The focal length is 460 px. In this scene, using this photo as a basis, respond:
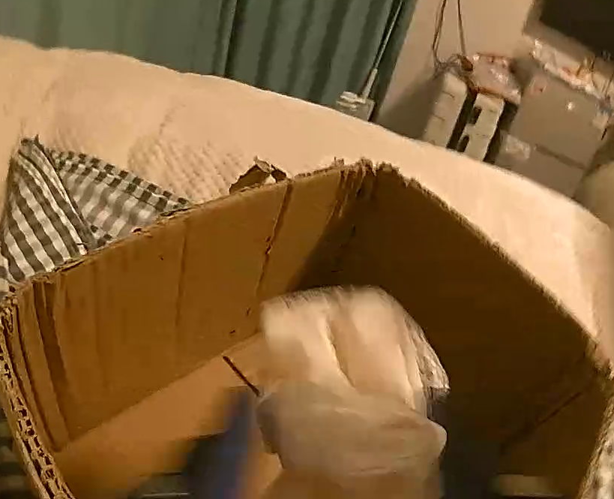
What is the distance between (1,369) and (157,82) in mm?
574

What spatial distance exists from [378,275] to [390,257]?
1.9 cm

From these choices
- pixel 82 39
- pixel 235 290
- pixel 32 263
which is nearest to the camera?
pixel 235 290

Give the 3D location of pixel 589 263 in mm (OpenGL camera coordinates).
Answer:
(350, -13, -497)

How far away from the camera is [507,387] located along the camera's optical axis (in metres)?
0.28

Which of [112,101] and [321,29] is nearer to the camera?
[112,101]

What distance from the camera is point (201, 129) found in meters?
0.53

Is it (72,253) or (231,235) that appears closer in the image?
(231,235)

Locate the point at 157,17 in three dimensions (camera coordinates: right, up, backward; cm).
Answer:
(-60.0, 92.4, -160.4)

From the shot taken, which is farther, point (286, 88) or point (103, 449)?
point (286, 88)

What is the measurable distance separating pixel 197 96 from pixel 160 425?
1.527 feet

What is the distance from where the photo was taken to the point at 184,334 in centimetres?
27.1

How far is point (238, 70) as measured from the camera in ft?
7.57

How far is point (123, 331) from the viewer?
0.22m

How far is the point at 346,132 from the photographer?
0.60m

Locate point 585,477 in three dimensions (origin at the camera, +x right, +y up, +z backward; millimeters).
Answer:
(133, -108, -172)

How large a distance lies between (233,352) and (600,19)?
7.216 feet

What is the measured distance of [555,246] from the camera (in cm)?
50.4

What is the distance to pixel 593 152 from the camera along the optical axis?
5.413 feet

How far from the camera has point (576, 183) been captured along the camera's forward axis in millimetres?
1733

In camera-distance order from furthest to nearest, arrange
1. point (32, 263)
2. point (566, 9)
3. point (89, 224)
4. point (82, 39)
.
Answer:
point (566, 9) → point (82, 39) → point (89, 224) → point (32, 263)

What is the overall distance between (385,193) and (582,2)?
6.753ft

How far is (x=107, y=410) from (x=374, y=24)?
2.18 metres
